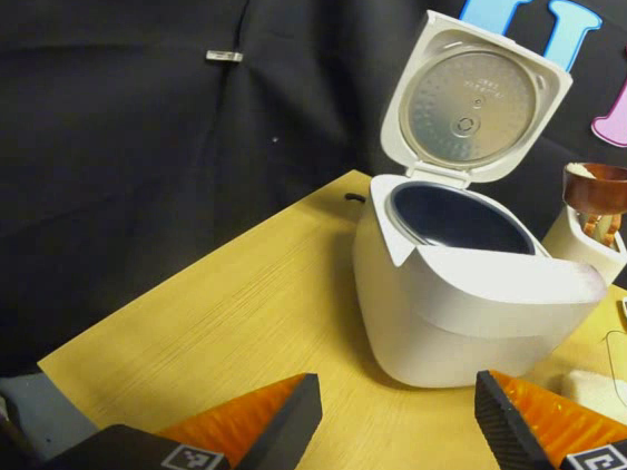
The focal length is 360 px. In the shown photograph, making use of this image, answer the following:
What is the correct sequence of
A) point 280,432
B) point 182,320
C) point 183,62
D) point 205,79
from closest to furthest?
point 280,432
point 182,320
point 183,62
point 205,79

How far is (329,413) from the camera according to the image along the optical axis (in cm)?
32.2

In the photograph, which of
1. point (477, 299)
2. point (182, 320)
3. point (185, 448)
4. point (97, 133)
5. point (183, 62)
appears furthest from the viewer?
point (183, 62)

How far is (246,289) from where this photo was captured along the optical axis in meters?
0.463

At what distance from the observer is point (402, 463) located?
27.4 centimetres

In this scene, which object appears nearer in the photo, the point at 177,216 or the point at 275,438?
the point at 275,438

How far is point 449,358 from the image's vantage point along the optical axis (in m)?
0.296

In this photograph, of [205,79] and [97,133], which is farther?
[205,79]

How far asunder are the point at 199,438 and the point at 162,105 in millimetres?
810

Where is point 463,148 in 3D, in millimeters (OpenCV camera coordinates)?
(218, -145, 476)

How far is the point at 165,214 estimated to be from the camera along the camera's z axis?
0.904m

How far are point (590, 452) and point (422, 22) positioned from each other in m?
0.479

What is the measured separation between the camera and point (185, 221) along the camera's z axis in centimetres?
97.4

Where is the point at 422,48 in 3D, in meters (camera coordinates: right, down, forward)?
(0.121, -0.258, 0.363)

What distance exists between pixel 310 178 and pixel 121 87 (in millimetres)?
556

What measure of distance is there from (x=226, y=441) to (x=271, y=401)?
0.033 m

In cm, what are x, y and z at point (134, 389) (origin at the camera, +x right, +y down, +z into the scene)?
(-18.8, 17.1, 29.2)

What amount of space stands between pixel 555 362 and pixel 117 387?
0.569 meters

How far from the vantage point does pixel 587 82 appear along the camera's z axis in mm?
546

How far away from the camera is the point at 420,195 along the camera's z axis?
485 millimetres

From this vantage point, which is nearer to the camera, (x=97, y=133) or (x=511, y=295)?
(x=511, y=295)

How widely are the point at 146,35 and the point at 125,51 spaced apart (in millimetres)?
60

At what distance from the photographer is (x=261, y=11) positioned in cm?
73.4
